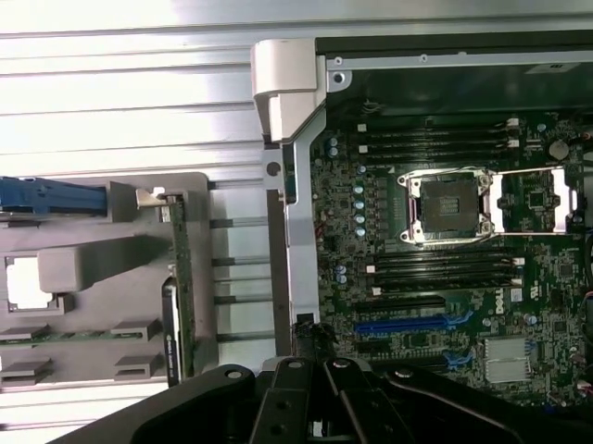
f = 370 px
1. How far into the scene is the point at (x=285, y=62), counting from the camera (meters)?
0.206 m
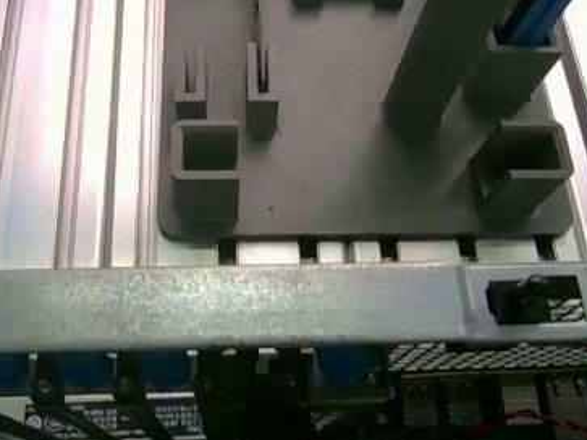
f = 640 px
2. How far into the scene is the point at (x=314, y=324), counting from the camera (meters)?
0.124 m
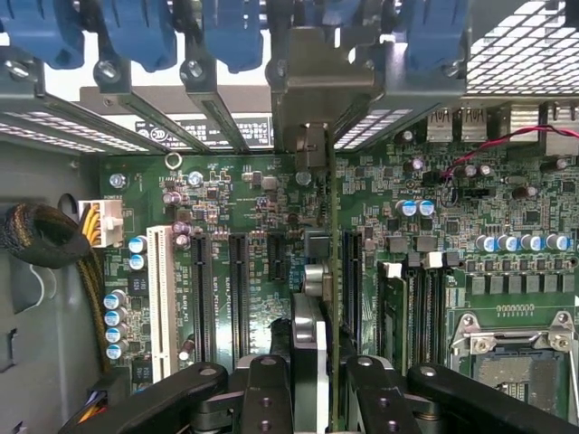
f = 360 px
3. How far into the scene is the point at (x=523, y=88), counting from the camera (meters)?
0.149 m
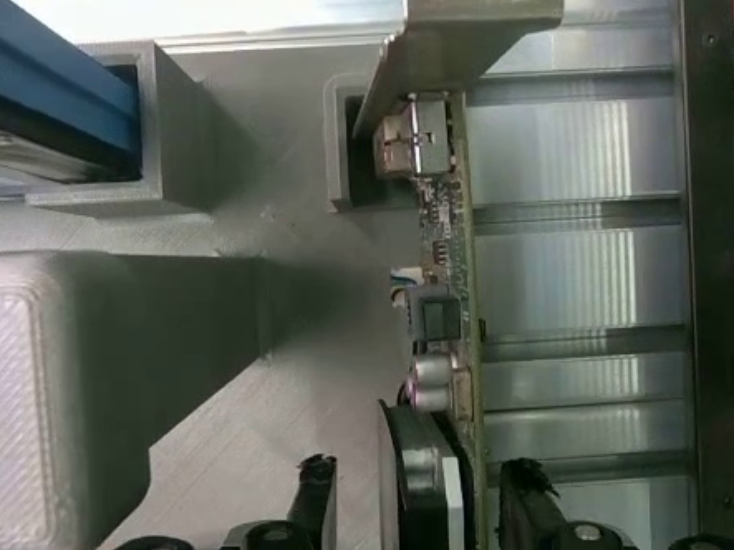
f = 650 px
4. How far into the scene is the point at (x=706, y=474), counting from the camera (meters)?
0.184 m
